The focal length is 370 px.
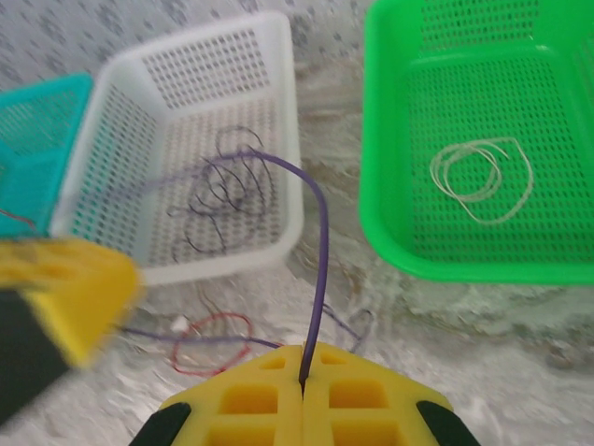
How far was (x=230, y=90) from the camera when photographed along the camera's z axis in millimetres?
534

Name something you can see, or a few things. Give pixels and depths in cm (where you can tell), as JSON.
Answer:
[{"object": "whitish cable", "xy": [484, 177]}, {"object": "dark cables", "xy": [222, 195]}, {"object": "red cable", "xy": [248, 329]}, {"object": "green basket", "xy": [372, 167], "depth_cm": 32.4}, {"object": "white basket", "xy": [289, 158], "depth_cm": 34.1}]

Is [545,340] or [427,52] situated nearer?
[545,340]

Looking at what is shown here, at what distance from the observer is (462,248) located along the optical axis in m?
0.363

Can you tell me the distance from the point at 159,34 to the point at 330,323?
1.717ft

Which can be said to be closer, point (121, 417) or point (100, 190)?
point (121, 417)

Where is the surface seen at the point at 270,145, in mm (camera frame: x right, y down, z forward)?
(-35, -103, 486)

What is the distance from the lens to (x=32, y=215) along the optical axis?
21.20 inches

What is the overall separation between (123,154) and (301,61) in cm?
29.7

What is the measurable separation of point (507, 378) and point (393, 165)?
226mm

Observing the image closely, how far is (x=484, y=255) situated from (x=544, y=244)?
2.20 inches

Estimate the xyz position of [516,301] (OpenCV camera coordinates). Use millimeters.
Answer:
(203, 72, 333)

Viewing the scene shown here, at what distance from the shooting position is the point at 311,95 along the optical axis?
522mm

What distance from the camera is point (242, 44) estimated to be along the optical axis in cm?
48.6

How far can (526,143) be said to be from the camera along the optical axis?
39.8 centimetres

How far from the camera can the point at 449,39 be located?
0.468 m

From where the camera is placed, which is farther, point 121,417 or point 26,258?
point 121,417

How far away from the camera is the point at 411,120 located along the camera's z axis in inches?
17.81
